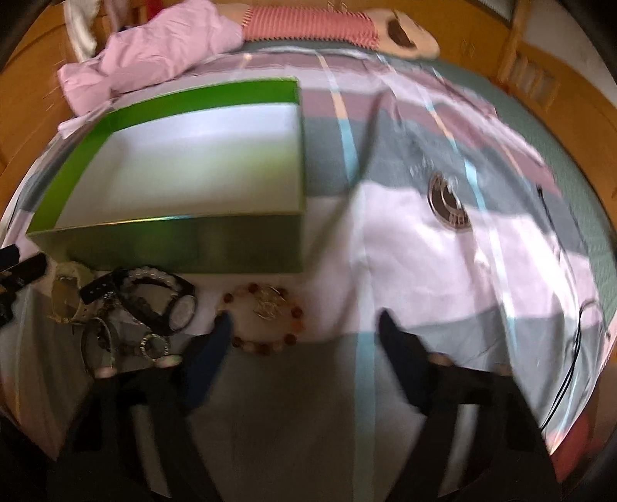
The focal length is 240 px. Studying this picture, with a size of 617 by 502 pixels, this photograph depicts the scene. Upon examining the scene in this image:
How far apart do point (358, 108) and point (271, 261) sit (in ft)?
0.984

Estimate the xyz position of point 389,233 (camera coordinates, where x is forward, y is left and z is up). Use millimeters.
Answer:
(198, -73, 16)

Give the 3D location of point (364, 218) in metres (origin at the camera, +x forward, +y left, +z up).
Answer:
(0.200, -0.052, 0.028)

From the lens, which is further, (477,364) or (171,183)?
(171,183)

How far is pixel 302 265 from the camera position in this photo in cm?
18.1

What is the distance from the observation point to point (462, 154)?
0.273 metres

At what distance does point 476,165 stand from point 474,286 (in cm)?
20.9

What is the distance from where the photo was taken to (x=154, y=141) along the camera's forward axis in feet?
0.848

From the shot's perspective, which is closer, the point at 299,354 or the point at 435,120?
the point at 299,354

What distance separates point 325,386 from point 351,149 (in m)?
0.244

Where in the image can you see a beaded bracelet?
[265,339]

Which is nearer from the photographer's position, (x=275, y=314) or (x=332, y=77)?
(x=275, y=314)

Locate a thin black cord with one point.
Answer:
[577, 348]

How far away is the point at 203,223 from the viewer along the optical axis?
0.391 ft

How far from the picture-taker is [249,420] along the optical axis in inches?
4.88

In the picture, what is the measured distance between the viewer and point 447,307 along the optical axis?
16.7 centimetres

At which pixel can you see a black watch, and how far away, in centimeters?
(174, 305), 13.4 centimeters

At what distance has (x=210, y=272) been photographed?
0.172m

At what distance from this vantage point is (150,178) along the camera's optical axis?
22.6 centimetres

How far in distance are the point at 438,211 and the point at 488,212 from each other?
9.0cm
